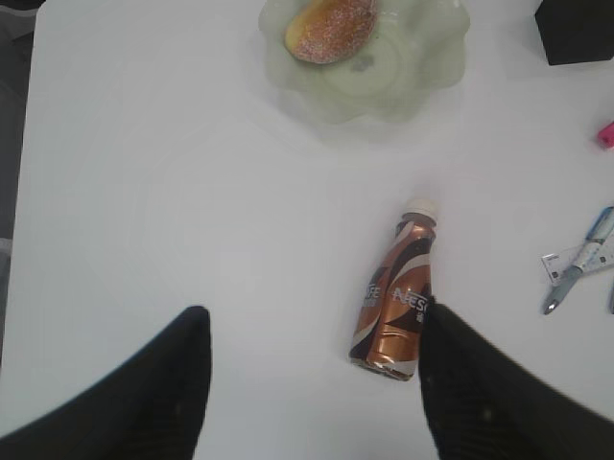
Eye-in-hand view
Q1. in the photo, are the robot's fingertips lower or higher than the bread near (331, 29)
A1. The robot's fingertips are lower in the photo.

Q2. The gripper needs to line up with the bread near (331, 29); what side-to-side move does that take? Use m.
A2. Just about 0.019 m right.

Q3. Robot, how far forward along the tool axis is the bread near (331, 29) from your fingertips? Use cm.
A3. 42.4 cm.

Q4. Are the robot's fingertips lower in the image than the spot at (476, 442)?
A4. No.

